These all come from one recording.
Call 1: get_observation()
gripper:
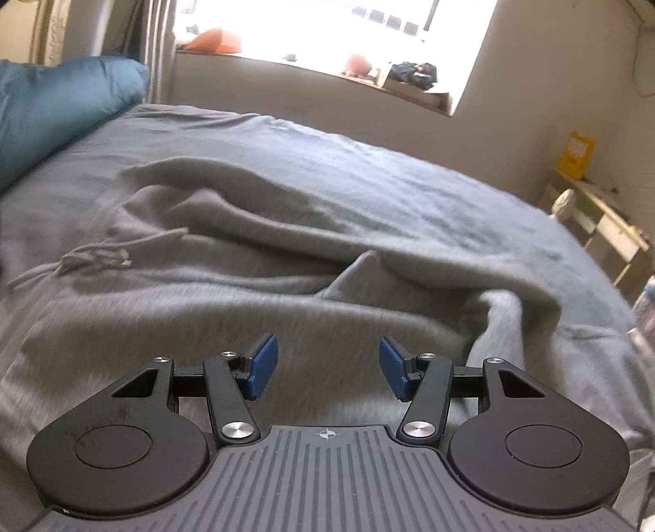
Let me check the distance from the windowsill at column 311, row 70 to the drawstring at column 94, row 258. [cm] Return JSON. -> {"estimate_cm": 135.1}
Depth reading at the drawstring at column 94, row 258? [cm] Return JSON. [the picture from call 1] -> {"estimate_cm": 19.9}
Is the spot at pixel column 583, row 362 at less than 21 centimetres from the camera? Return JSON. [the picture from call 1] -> {"estimate": false}
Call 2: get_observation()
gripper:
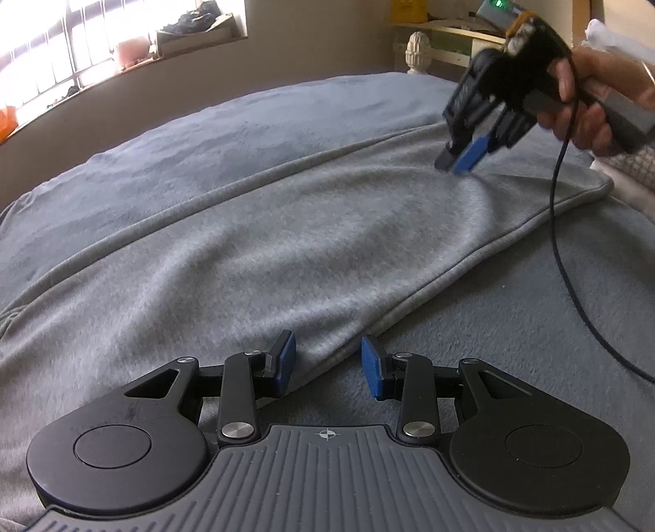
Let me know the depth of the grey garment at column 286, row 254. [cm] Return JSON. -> {"estimate_cm": 20.4}
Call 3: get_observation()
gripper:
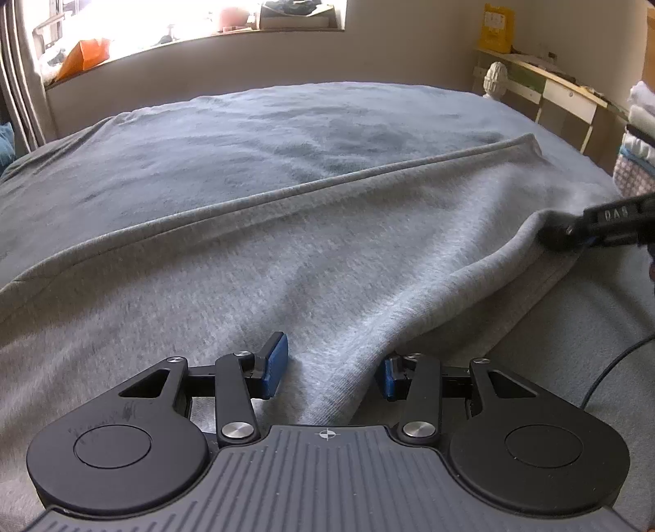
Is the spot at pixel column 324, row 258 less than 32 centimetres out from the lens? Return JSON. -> {"estimate": true}
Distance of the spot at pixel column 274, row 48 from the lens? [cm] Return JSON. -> {"estimate_cm": 105.6}
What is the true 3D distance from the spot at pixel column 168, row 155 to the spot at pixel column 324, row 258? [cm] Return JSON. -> {"estimate_cm": 29.7}
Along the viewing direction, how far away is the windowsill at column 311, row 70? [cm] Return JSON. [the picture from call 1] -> {"estimate_cm": 119.6}
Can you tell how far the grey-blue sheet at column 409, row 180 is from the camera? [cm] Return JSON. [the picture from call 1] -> {"estimate_cm": 62.2}
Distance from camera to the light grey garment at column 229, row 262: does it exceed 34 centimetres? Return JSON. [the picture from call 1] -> {"estimate": false}
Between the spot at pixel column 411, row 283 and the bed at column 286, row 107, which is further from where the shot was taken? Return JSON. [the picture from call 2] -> {"estimate": "bed at column 286, row 107"}
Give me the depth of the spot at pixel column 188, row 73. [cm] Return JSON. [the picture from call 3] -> {"estimate_cm": 100.6}
